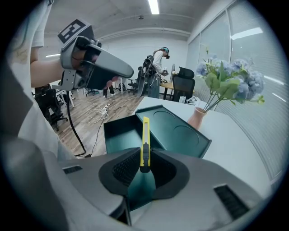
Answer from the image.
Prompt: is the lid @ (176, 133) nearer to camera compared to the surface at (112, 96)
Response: Yes.

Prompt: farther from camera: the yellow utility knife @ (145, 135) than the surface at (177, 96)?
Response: No.

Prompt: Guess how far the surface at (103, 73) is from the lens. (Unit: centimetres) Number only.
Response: 12.2

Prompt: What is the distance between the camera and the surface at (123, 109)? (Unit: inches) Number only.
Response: 75.0

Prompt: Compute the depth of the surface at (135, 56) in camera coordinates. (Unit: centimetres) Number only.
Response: 258.7

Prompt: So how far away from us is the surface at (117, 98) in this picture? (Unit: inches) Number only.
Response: 102.2

